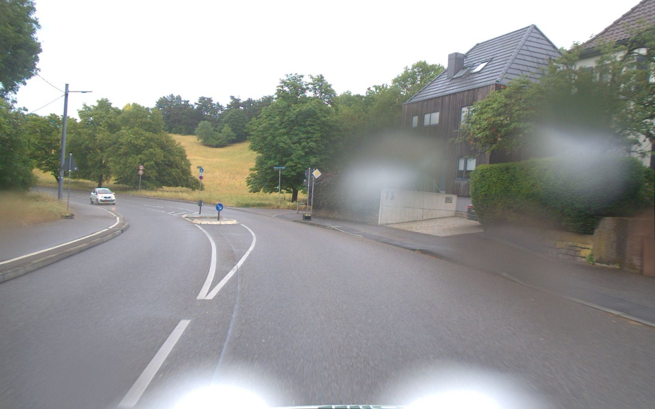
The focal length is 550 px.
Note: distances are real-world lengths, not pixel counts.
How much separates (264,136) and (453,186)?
2661 centimetres

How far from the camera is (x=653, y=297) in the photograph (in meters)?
8.83

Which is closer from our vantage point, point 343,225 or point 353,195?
point 343,225

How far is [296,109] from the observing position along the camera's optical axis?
57.0 meters

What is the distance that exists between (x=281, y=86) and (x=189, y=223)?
3194cm

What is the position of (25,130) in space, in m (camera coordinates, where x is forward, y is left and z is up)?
(31.60, 17.66, 3.88)

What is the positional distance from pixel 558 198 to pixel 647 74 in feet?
17.7

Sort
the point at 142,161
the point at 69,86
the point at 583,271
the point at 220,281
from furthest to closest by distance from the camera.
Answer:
1. the point at 142,161
2. the point at 69,86
3. the point at 583,271
4. the point at 220,281

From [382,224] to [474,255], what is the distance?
13.7 metres

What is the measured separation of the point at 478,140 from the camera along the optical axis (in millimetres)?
16223

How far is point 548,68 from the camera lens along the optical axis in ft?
48.5

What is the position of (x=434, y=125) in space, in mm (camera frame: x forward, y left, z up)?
(35685, -6581, 4679)

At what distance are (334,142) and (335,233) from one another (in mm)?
33312

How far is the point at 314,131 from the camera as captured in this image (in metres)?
55.2

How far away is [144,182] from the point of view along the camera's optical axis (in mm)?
74247

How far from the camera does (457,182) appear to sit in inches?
1293

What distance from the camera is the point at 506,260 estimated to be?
1380 centimetres

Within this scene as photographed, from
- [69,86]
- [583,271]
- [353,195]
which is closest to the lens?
[583,271]

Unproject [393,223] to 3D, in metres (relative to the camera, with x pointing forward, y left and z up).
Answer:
(29.03, -3.19, -1.09)

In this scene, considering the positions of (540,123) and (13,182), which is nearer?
(540,123)

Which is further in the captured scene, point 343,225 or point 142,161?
point 142,161

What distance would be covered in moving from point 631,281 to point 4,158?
31.4m

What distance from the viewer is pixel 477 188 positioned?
18.8 metres
